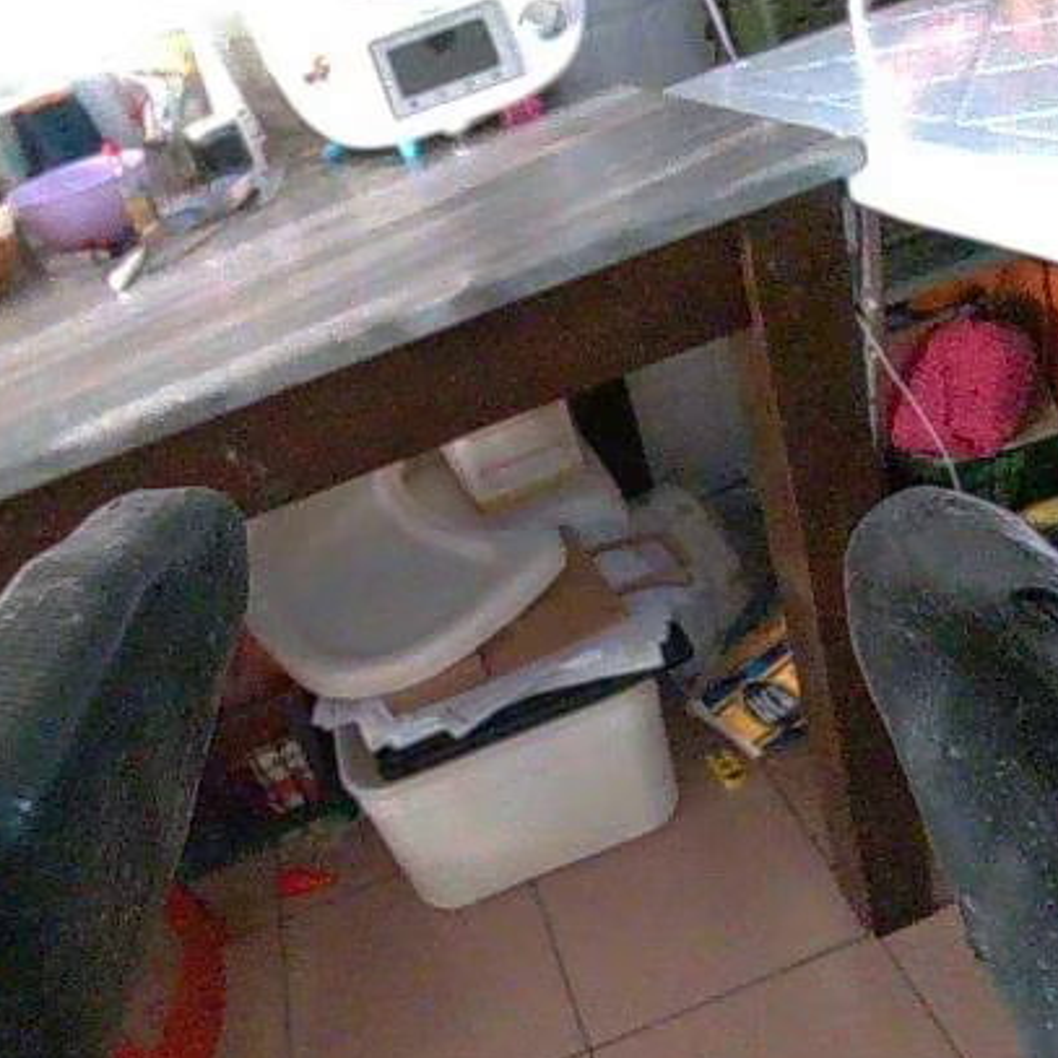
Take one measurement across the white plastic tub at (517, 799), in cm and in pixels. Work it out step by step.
True size ~ 29.9 cm
Edge pixels: (373, 821), (674, 776)
Size in pixels = sqrt((674 - 373)**2 + (821 - 776)**2) = 304 px
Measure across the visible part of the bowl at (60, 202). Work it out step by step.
True size ~ 9.9 cm
Edge pixels: (11, 206), (123, 199)
Size in pixels = sqrt((123 - 11)**2 + (206 - 199)**2) = 112 px
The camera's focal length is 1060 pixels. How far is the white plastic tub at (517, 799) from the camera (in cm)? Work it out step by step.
Depth = focal length * true size / size in pixels = 1060 * 29.9 / 304 = 104.3 cm
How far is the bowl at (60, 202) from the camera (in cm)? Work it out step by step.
Depth = focal length * true size / size in pixels = 1060 * 9.9 / 112 = 93.7 cm
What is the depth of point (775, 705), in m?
1.039
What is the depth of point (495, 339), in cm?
57.1
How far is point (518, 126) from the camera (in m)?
0.845
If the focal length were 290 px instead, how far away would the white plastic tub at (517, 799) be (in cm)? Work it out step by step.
Depth = focal length * true size / size in pixels = 290 * 29.9 / 304 = 28.5 cm
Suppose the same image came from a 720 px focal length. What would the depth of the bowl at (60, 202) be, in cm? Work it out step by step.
Depth = focal length * true size / size in pixels = 720 * 9.9 / 112 = 63.6 cm
